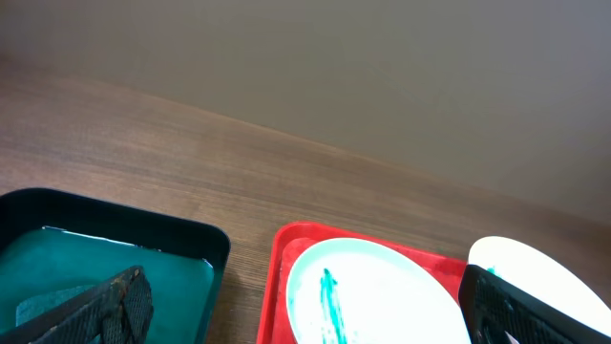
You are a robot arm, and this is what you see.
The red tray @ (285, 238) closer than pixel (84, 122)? Yes.
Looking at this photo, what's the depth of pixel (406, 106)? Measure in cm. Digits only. 58.3
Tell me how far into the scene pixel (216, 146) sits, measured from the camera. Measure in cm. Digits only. 49.2
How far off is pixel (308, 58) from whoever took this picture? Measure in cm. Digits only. 54.0
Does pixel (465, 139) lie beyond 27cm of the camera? Yes.
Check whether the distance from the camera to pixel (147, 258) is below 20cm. No.
